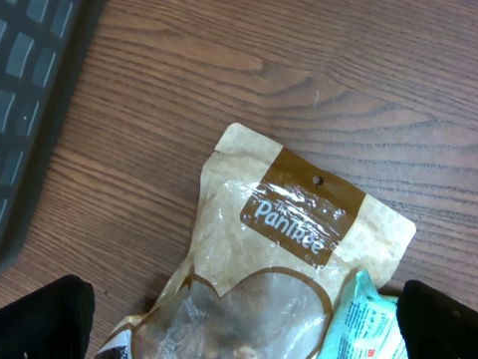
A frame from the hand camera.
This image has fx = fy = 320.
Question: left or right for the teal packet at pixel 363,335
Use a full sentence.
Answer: Relative to the end effector, the teal packet at pixel 363,335 falls on the right.

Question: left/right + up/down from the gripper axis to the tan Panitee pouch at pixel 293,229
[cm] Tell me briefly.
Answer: Shift 3.6 cm to the right and 5.7 cm down.

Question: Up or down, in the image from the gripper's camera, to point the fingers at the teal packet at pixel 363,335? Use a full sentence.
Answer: In this camera frame, the fingers aim at the teal packet at pixel 363,335 once they move down.

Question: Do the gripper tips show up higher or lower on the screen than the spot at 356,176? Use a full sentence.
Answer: The gripper tips are lower in the 2D image.

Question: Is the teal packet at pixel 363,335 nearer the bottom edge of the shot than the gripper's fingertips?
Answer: Yes.

